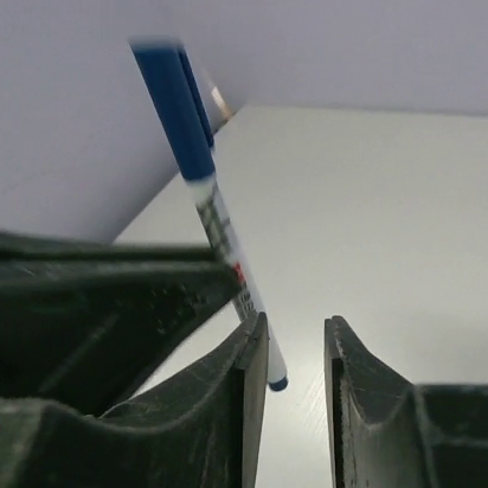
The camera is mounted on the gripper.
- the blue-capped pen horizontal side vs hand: Left
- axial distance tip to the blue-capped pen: 42 millimetres
